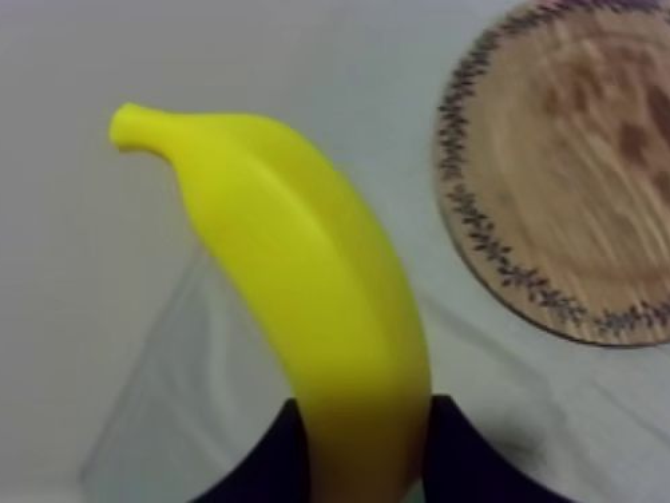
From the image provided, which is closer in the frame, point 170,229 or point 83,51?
point 83,51

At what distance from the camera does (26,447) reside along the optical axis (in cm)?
47.4

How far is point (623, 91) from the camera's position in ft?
1.222

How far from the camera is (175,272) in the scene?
528 mm

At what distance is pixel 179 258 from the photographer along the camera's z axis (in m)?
0.524

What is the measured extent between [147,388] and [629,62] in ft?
2.022

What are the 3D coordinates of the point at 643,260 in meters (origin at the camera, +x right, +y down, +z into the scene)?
(0.243, 0.006, 0.356)

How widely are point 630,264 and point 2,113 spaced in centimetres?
50.5

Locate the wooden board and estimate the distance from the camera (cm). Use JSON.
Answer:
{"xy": [621, 167], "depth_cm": 37.2}

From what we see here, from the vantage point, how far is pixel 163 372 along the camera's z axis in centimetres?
57.4

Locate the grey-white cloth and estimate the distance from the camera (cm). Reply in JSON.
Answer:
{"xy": [199, 361], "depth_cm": 55.3}

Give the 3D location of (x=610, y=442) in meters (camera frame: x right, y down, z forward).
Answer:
(0.222, 0.155, 0.355)

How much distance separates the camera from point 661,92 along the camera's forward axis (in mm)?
356

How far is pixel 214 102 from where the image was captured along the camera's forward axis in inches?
18.64

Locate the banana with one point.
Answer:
[297, 274]

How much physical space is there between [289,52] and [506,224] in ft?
0.931

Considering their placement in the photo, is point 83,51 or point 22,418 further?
point 22,418

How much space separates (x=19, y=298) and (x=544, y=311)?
17.81 inches

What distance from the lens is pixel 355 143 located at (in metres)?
0.493
